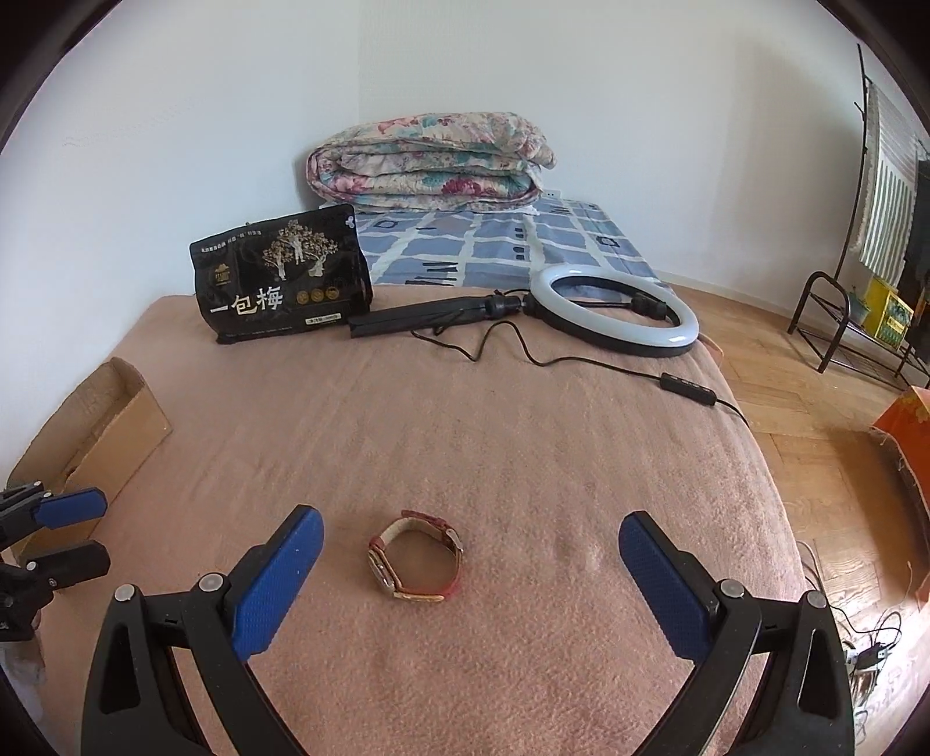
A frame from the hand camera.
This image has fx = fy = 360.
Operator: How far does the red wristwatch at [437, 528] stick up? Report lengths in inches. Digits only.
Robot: 0.7
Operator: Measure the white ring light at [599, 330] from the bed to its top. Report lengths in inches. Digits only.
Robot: 1.3
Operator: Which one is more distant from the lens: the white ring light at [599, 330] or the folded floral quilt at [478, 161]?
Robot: folded floral quilt
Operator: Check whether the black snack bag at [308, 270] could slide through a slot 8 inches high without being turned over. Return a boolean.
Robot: true
